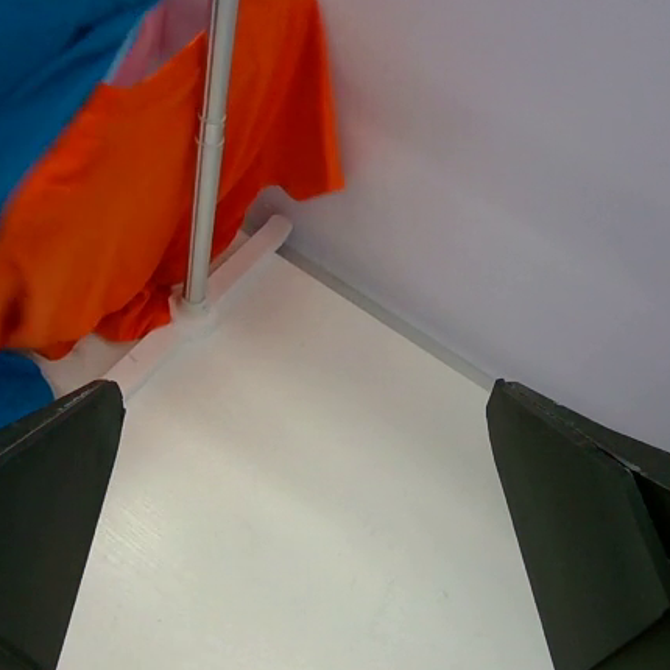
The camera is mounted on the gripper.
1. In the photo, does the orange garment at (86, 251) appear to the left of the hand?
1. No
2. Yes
2.
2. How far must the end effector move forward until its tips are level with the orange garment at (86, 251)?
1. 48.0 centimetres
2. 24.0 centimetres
2.
